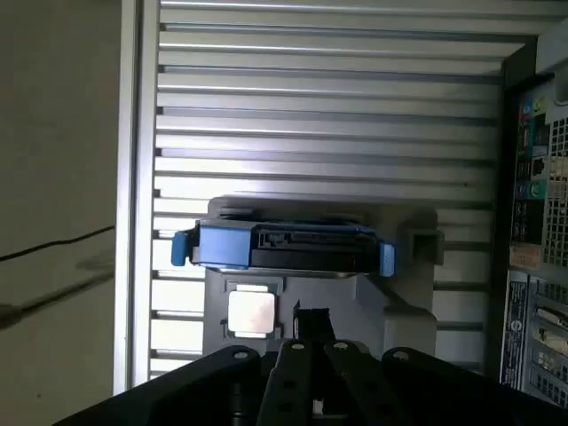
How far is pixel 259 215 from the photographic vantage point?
13.02 inches

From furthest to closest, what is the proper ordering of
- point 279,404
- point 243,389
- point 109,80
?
point 109,80 → point 243,389 → point 279,404

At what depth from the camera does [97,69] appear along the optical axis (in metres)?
1.118

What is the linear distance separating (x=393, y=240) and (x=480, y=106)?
0.491 ft

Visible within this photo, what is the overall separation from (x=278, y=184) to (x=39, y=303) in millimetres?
1196

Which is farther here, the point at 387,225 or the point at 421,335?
the point at 387,225

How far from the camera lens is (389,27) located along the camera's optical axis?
1.073 ft

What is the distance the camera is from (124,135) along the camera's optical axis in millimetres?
336

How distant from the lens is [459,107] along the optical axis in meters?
0.328

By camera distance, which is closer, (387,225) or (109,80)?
(387,225)

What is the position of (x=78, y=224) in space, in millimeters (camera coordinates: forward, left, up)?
(1135, 666, -23)

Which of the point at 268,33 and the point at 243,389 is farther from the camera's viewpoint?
the point at 268,33

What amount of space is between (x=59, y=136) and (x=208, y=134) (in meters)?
1.044

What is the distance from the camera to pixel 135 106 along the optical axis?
33.8 cm

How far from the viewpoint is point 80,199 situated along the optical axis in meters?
1.131

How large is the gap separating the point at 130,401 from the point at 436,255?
0.873 ft

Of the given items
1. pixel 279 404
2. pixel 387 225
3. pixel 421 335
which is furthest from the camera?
pixel 387 225

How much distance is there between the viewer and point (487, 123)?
328 mm

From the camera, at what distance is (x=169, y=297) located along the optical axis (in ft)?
1.117

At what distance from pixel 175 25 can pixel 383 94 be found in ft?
0.690

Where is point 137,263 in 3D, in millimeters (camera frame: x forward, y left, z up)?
(340, 142, -44)

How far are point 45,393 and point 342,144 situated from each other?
136.8 centimetres

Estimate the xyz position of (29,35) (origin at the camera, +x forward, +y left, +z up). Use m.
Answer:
(1.132, 0.826, 0.593)
